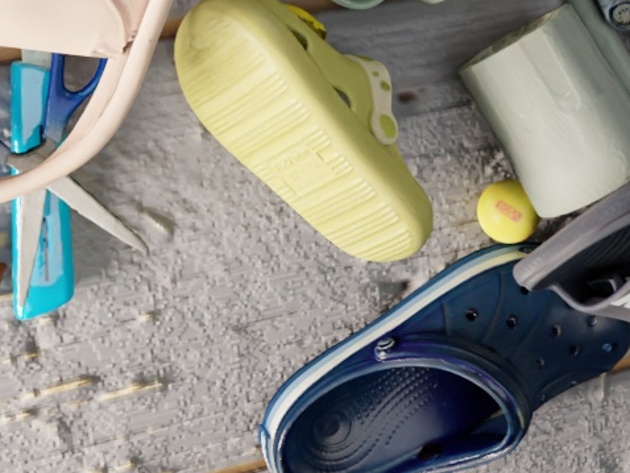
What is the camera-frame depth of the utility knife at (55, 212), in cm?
66.5
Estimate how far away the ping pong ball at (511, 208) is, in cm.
76.3
